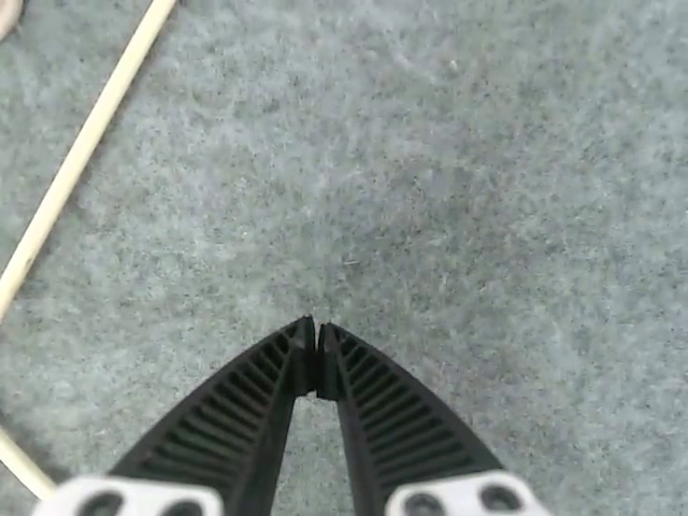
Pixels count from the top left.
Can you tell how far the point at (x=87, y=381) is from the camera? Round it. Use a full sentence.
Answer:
The camera sees the point at (x=87, y=381) at a depth of 16 cm.
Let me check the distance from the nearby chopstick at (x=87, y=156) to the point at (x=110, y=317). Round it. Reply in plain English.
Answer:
Straight-line distance, the nearby chopstick at (x=87, y=156) to the point at (x=110, y=317): 5 cm.
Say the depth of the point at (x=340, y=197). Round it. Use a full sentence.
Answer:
The camera is separated from the point at (x=340, y=197) by 16 cm.
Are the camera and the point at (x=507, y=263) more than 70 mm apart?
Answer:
yes
